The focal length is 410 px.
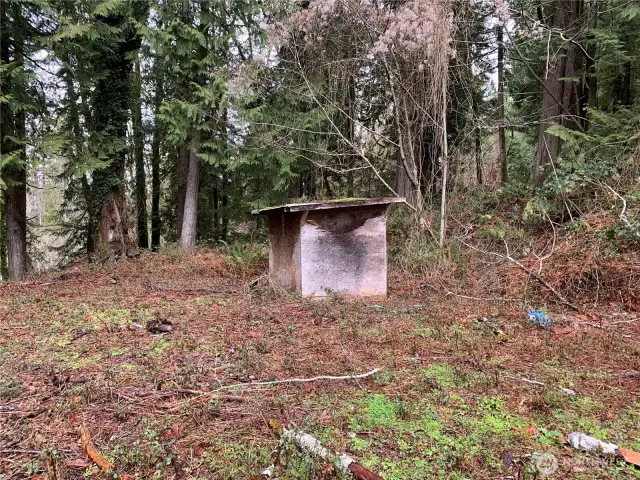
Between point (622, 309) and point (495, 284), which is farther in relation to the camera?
point (495, 284)

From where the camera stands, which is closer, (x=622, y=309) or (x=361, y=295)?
(x=622, y=309)

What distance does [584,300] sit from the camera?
17.8 ft

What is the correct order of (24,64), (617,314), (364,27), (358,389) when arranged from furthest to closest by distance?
(24,64), (364,27), (617,314), (358,389)

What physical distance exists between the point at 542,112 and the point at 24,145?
476 inches

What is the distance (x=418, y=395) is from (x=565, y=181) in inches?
235

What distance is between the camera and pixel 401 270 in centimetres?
770

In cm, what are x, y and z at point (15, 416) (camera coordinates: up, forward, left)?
(-113, 260, 195)

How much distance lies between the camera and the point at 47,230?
12734 millimetres

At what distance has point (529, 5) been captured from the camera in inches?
356

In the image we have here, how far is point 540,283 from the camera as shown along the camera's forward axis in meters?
5.82

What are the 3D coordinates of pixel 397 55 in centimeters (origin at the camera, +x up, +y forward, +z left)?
(352, 774, -148)

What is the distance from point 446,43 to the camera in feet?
23.5

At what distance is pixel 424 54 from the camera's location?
7.45 meters

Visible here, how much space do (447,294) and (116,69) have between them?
9.76 metres

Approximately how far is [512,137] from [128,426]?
49.3 ft

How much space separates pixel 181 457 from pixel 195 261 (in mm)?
7561

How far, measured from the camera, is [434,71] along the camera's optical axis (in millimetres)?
7391

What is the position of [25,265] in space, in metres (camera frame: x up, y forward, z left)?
(-0.64, 10.22, 7.43)

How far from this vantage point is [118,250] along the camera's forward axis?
10.3 m

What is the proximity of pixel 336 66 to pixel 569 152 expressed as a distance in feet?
16.5

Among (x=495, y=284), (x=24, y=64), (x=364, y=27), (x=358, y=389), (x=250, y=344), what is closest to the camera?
(x=358, y=389)

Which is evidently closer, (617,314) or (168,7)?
(617,314)
